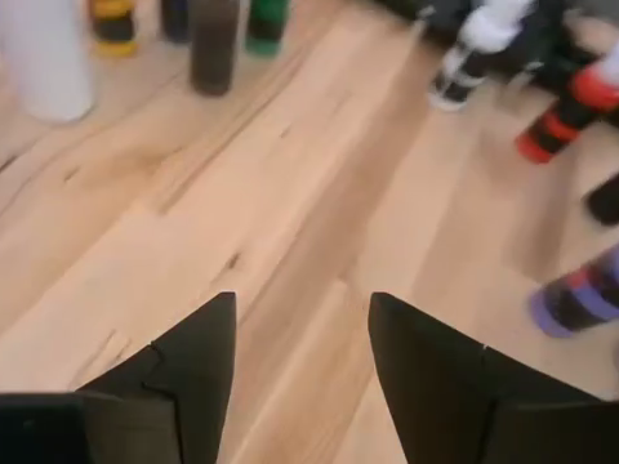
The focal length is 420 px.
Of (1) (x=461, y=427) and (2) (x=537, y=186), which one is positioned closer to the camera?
(1) (x=461, y=427)

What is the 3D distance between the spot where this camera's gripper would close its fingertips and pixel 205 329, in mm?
38

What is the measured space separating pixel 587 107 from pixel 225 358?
1.105 ft

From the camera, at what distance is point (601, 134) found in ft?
1.332

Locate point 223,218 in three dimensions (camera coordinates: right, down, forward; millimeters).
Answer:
(-55, -9, 264)

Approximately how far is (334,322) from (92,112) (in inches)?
8.60

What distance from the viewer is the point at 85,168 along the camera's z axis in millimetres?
257

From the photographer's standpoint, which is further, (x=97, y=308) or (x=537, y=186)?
(x=537, y=186)

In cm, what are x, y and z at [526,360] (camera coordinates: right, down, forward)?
(13.3, 7.9, 26.7)

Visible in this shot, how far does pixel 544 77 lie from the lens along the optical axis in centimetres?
41.0

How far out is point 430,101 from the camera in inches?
14.66

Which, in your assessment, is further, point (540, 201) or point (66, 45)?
point (540, 201)

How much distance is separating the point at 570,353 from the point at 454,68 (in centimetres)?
22.1

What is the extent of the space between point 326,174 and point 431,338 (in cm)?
23.1

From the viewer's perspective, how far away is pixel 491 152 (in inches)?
14.06

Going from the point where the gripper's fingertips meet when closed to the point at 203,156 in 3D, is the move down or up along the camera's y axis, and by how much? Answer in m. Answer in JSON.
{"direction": "up", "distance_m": 0.072}

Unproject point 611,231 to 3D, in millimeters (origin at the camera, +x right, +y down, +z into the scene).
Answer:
(234, 0, 344)

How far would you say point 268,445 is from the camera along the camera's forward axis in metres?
0.205

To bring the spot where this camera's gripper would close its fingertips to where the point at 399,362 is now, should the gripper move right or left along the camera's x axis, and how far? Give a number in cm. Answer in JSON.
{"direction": "right", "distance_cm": 1.8}

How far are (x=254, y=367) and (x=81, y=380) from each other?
0.087 metres

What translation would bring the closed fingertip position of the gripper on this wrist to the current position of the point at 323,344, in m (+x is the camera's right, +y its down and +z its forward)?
(0.007, 0.044, 0.129)

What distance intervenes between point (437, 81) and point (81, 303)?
31.5 cm

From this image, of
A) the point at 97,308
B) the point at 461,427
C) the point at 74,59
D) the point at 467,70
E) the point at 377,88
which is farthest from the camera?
the point at 377,88

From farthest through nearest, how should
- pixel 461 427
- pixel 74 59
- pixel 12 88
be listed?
pixel 12 88
pixel 74 59
pixel 461 427

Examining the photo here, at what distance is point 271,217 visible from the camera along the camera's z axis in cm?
27.3

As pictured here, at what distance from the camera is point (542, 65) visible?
0.395 meters

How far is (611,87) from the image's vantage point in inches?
11.86
